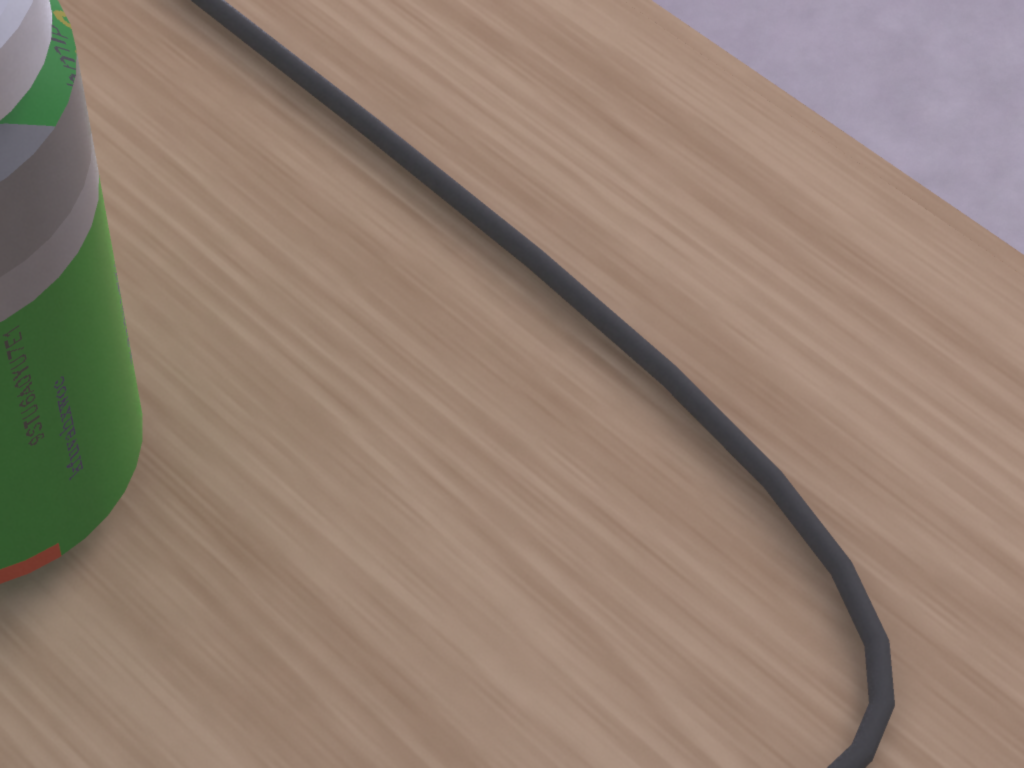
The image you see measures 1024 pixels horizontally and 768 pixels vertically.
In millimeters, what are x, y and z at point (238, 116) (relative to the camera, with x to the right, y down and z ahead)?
(-50, -49, 496)

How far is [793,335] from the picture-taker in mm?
461

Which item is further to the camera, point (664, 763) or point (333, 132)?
point (333, 132)

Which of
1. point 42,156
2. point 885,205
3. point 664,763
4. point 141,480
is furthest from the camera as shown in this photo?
point 885,205

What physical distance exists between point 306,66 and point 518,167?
0.045 m

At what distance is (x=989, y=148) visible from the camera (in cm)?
266.8

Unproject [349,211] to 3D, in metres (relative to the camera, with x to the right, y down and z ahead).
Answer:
(-0.029, -0.031, 0.480)

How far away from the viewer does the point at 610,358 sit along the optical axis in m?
0.458

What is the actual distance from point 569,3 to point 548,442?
4.23 inches

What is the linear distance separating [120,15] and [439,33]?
0.061 metres

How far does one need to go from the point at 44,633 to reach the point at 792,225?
15.0 centimetres

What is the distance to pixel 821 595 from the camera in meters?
0.426

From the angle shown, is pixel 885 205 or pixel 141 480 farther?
pixel 885 205

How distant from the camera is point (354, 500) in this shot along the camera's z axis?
439 mm

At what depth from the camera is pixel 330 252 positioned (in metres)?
0.474

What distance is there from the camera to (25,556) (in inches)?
16.50

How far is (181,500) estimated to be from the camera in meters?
0.439

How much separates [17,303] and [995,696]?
159 mm

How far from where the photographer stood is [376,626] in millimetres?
423

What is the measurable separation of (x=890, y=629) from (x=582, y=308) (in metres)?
0.080

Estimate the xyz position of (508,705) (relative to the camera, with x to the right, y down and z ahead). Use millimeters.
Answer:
(-1, 49, 413)

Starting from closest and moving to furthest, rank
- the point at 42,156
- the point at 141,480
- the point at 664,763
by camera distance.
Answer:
the point at 42,156, the point at 664,763, the point at 141,480
